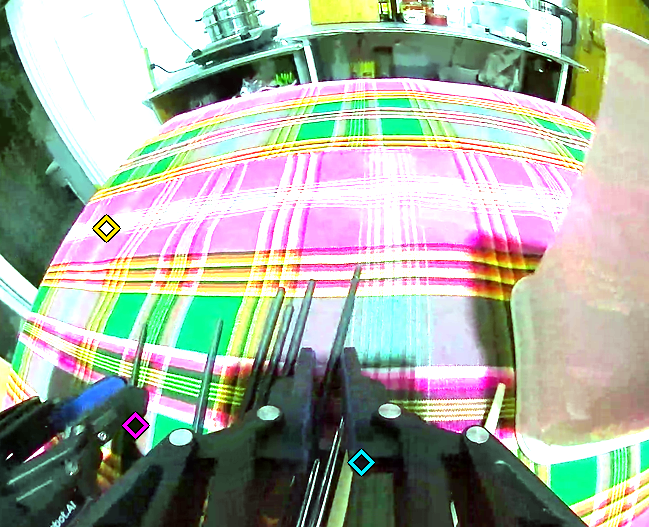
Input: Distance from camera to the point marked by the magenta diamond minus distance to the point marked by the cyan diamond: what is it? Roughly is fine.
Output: 0.05 m.
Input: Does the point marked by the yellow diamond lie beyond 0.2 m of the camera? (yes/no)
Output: Yes.
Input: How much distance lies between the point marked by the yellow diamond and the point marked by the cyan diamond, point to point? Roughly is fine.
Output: 0.32 m.
